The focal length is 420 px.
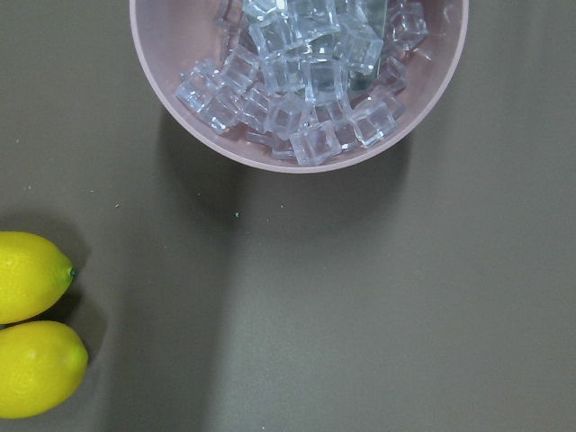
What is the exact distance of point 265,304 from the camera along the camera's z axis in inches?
13.60

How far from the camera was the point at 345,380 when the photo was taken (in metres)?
0.346

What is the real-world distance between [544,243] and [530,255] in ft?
0.050

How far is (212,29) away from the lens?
1.062 feet

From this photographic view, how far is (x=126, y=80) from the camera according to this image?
343 millimetres

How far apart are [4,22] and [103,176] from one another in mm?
153

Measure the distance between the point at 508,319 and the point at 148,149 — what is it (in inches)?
12.99

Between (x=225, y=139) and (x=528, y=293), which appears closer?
(x=225, y=139)

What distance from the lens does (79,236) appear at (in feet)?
1.131

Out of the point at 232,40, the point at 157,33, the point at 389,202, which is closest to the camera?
the point at 157,33

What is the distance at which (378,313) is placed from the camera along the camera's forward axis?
345mm

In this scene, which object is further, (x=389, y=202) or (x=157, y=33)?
(x=389, y=202)

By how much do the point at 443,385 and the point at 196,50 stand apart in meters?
0.333

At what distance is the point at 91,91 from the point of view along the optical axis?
0.343 metres

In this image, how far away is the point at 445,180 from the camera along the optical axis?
1.127ft

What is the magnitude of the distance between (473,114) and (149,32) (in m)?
0.255

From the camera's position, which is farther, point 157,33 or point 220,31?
point 220,31

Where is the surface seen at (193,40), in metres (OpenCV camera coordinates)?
(-0.072, -0.130, 0.311)

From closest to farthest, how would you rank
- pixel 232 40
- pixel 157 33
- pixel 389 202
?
pixel 157 33
pixel 232 40
pixel 389 202

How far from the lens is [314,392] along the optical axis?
0.346 metres

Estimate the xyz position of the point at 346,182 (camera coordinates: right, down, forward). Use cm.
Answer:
(4.8, -2.7, 34.4)

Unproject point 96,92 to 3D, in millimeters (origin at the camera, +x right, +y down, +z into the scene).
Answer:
(-159, -101, 343)

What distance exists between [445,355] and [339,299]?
0.327 feet
